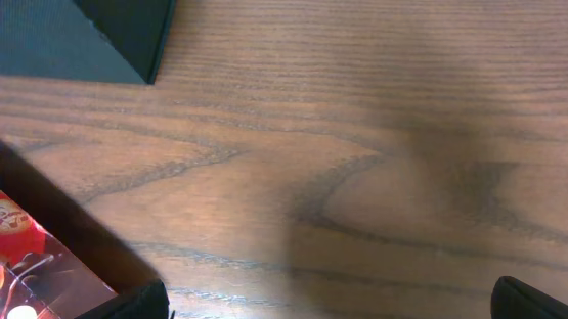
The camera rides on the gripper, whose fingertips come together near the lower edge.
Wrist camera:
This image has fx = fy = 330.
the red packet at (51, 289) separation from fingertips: 5 in
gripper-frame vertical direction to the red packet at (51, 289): down
